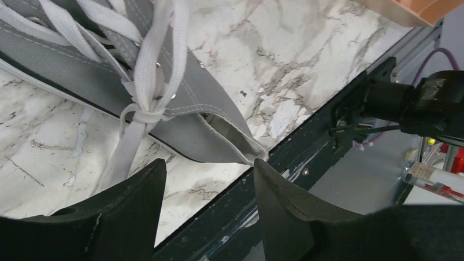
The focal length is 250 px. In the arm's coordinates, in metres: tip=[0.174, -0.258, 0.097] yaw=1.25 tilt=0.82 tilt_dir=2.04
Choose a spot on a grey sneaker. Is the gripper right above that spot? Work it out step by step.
Grey sneaker: at (59, 36)
Spot straight below the gripper: (167, 138)
Error right in the picture ≈ -0.061 m
Error up in the picture ≈ 0.072 m
Picture right, in the arm's axes = (cos(yaw), sin(yaw)) = (cos(1.25), sin(1.25)) = (0.315, 0.949)
Picture up, in the arm's axes = (-sin(yaw), cos(yaw)) = (-0.949, 0.315)
Move = error right · picture right + error up · picture up = -0.061 · (0.315, 0.949) + 0.072 · (-0.949, 0.315) = (-0.088, -0.035) m
New position = tip + move = (0.174, -0.258) + (-0.088, -0.035) = (0.086, -0.293) m
Distance to move = √((-0.088)² + (-0.035)²) = 0.095 m
Lined up (within 0.02 m)? 0.095 ≥ 0.02, so no
